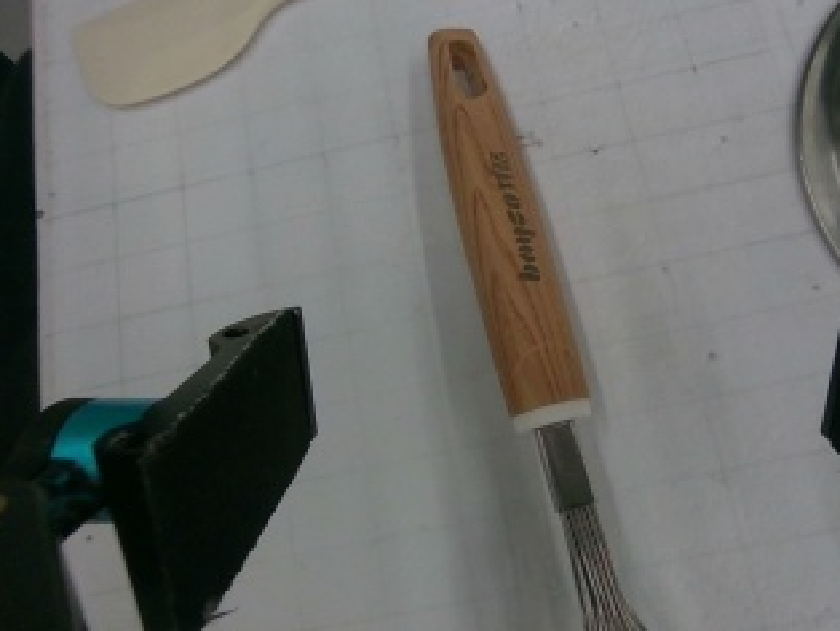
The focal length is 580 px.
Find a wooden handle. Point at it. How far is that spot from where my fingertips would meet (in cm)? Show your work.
Where the fingertips would meet: at (552, 343), depth ~ 11.2 cm
Wooden handle: at (506, 241), depth ~ 14.9 cm
Forward = object depth - fingertip depth = 14.9 - 11.2 = 3.7 cm
Right of the fingertips ~ -0.9 cm
Down from the fingertips ~ -2.4 cm
Straight-line distance = sqrt(forward**2 + right**2 + down**2) = sqrt(3.7**2 + (-0.9)**2 + (-2.4)**2) = 4.5 cm
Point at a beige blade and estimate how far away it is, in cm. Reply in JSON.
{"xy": [169, 38], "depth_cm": 19.7}
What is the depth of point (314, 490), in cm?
16.2
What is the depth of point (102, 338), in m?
0.178
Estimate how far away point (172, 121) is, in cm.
19.1
